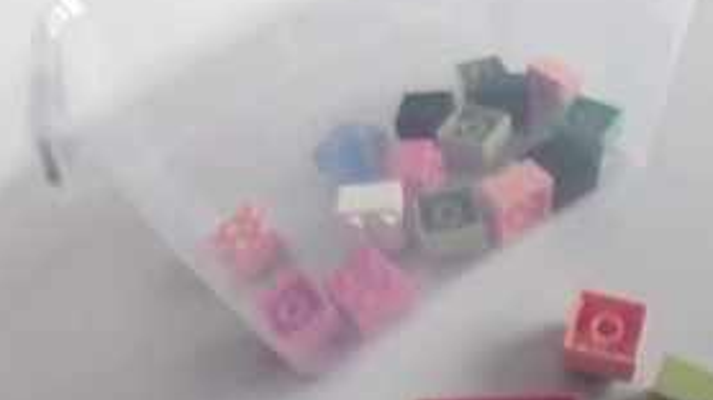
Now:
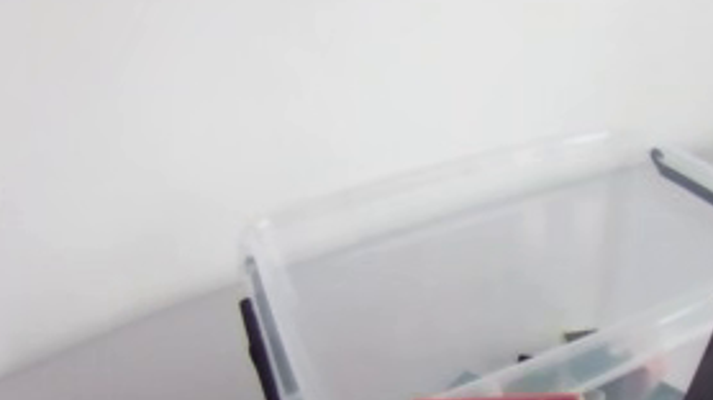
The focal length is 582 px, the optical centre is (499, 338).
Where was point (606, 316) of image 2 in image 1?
[504, 39]
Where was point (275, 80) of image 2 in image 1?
out of view
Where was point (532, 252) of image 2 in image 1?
out of view
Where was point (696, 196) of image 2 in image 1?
out of view
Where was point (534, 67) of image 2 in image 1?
out of view
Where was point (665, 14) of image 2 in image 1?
out of view
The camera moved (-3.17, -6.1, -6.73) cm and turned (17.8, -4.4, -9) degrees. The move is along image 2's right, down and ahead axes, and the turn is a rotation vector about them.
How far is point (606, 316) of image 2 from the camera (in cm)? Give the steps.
In image 1: (504, 39)
Lens distortion: too large to triangulate
Depth ≈ 46.4 cm
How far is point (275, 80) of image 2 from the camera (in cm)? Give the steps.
In image 1: out of view, so can't triangulate
Depth ≈ 48.3 cm
